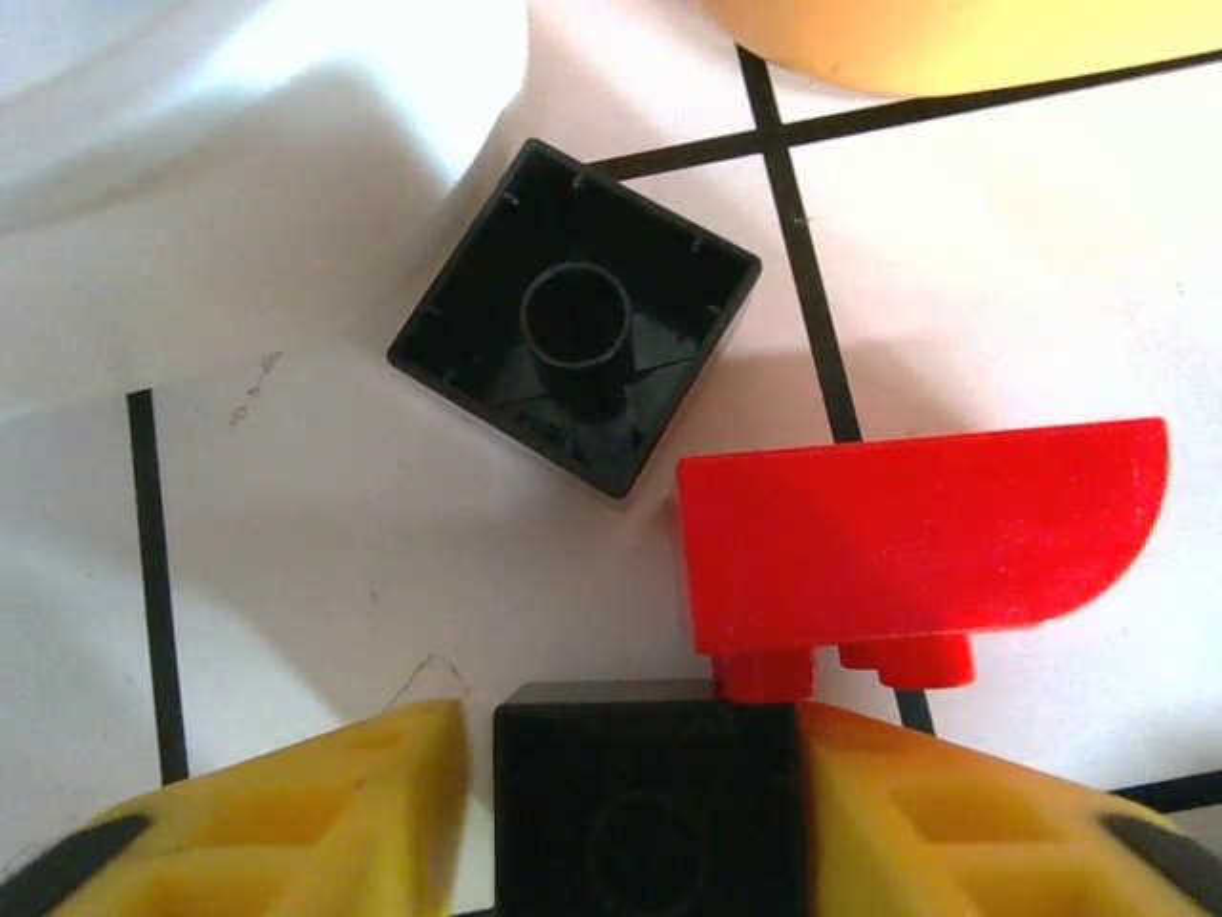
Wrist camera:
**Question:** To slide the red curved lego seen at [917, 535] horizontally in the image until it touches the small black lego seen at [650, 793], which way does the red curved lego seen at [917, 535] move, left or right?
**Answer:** left

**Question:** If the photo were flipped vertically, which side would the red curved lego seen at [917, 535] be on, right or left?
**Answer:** right

